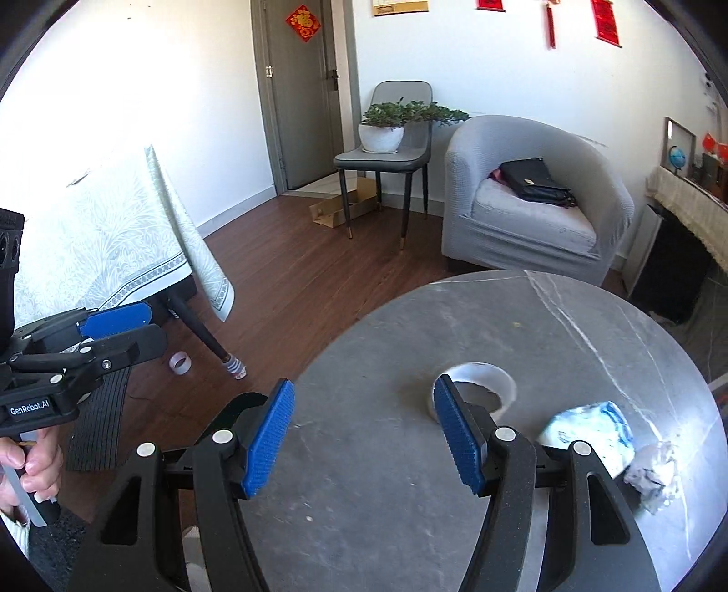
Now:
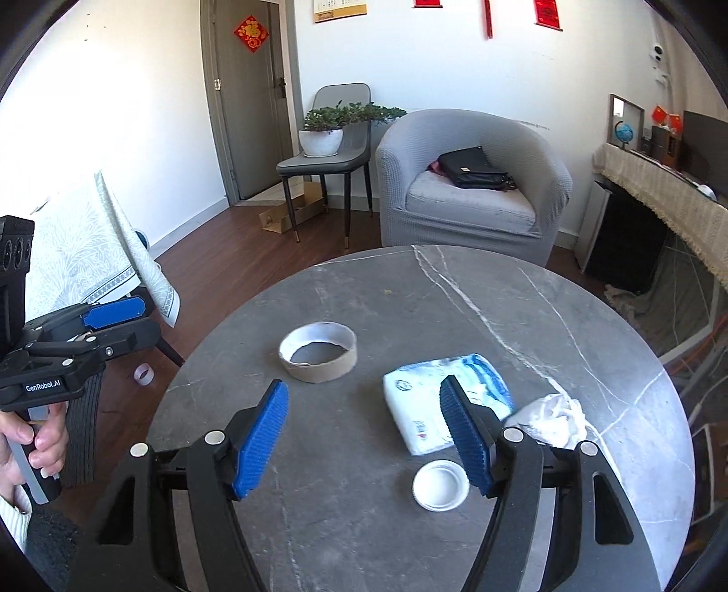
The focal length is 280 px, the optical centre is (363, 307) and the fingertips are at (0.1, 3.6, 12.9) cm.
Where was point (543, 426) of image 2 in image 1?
[661, 470]
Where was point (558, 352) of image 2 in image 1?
[654, 396]
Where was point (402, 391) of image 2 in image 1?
[563, 443]
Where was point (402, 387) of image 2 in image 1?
[563, 438]
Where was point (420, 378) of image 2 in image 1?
[572, 427]
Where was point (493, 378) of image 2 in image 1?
[623, 425]
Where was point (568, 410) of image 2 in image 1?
[673, 455]
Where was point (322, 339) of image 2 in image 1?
[466, 378]
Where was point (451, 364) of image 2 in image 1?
[591, 412]
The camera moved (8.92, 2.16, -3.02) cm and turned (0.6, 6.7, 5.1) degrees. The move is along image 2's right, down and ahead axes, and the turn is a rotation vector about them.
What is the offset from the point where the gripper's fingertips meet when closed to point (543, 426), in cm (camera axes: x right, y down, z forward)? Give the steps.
Match in image 1: (661, 470)
Lens distortion: too large to triangulate
Depth by eye: about 12.3 cm
Right of the camera: about 10.1 cm
Down from the camera: about 6.7 cm
From the fingertips = (right, down, depth) - fingertips = (10.1, 6.7, 12.3) - (0.1, 3.6, 12.9) = (10.0, 3.1, -0.6) cm
If I closed now, would that point be between the fingertips? no
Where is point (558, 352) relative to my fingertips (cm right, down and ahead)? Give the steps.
Match in image 1: (654, 396)
Lens distortion: too large to triangulate
Depth by eye: about 20.0 cm
Right of the camera: about 17.1 cm
Down from the camera: about 4.0 cm
From the fingertips = (right, down, depth) - fingertips = (17.1, 4.0, 20.0) - (0.1, 3.6, 12.9) = (17.0, 0.4, 7.1) cm
If I closed now, would that point be between the fingertips? no
